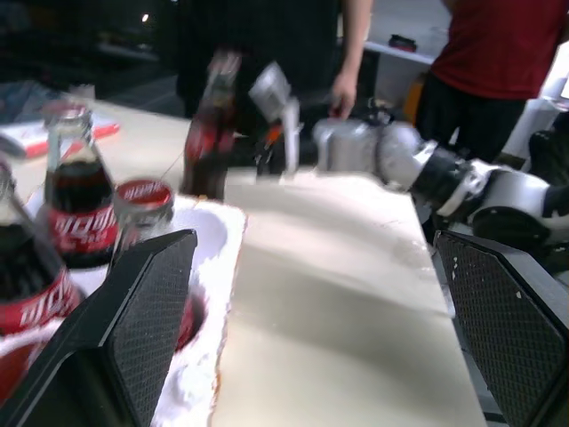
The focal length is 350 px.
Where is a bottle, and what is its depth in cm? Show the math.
Pixel: (82, 222)
Endpoints: (67, 102), (88, 267)
Size in the image = sqrt((88 - 67)^2 + (267 - 102)^2) = 166 px
Physical size ≈ 12.4 cm
Depth = focal length * physical size / size in the image = 350 * 12.4 / 166 = 26.1 cm
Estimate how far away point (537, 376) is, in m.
0.061
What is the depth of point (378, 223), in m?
0.527
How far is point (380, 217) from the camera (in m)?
0.543
